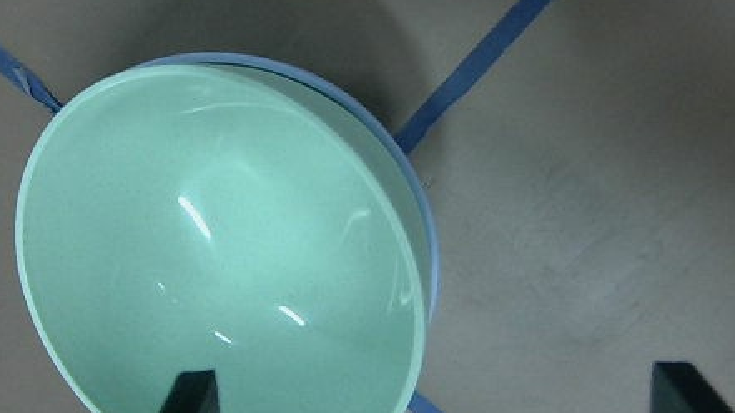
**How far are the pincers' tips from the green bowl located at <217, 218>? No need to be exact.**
Something like 0.19 meters.

